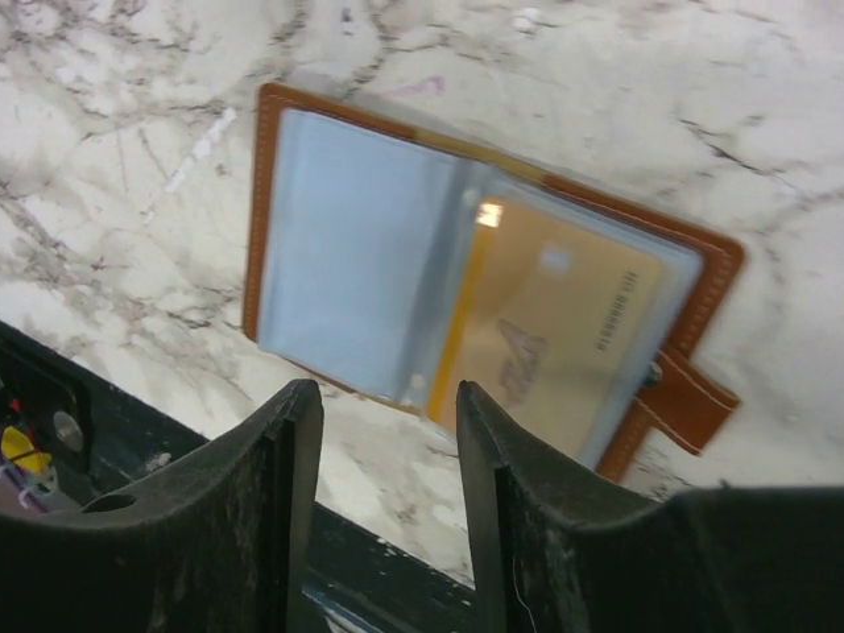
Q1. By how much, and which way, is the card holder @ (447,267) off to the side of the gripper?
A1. 1.8 cm to the right.

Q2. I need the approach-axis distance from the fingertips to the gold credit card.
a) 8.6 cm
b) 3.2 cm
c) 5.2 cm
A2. b

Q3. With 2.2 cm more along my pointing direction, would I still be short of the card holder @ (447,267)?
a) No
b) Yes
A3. b

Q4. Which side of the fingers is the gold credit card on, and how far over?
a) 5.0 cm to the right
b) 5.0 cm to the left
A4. a

